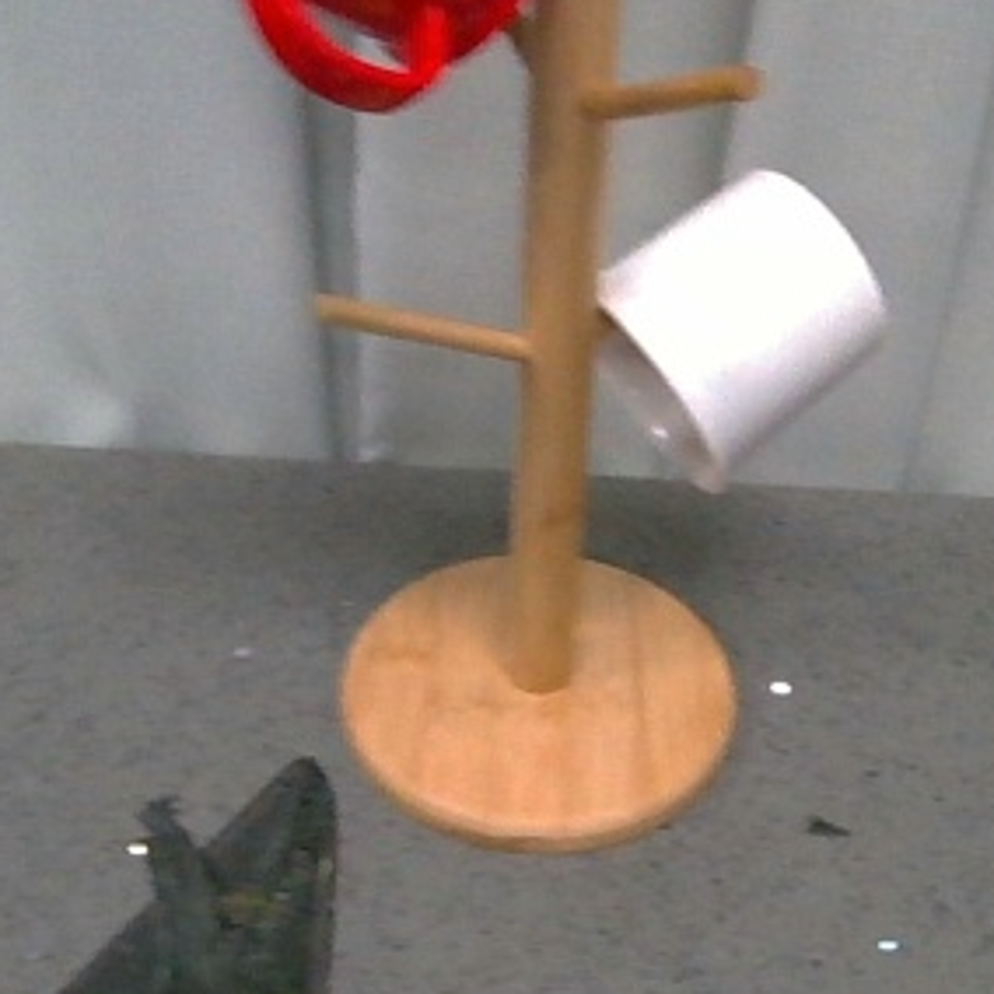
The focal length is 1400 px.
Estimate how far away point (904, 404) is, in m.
0.561
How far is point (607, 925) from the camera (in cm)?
40.0
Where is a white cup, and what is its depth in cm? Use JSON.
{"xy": [747, 306], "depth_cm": 37.6}
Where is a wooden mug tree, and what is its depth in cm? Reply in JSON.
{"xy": [537, 701], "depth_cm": 45.6}
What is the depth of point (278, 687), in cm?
47.2
